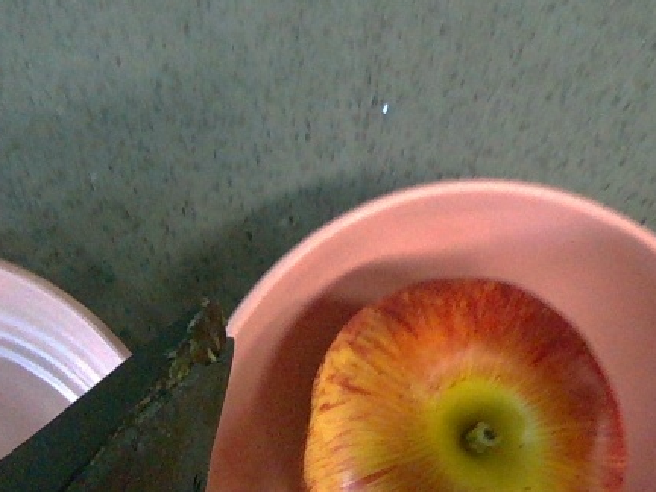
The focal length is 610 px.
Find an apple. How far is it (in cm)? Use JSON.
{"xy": [465, 409], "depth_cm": 12.1}
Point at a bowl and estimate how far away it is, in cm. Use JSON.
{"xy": [340, 264], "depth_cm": 14.1}
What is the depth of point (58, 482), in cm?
6.3
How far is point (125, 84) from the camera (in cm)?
22.0
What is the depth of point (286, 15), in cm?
24.4
